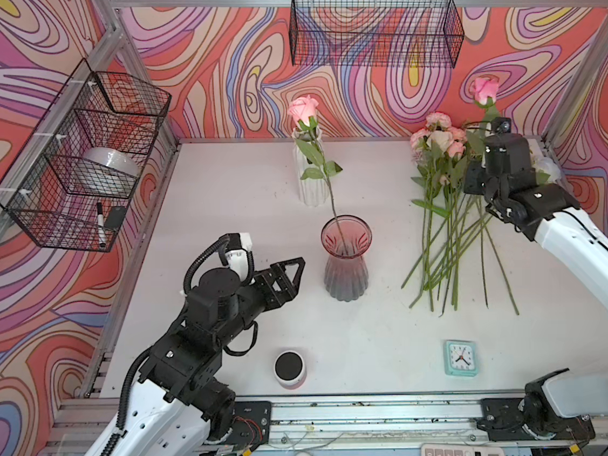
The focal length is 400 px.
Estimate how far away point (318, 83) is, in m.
1.132
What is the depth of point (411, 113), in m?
1.220
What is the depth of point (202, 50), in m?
1.046
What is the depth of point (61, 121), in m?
0.733
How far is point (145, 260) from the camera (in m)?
0.965
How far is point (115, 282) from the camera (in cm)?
96.1
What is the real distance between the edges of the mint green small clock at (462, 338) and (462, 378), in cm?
7.5
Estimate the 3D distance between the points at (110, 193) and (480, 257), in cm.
75.3
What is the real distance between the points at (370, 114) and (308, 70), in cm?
24.0
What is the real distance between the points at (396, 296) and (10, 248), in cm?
74.3
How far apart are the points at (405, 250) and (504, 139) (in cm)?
44.5
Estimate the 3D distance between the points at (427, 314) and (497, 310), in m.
0.159
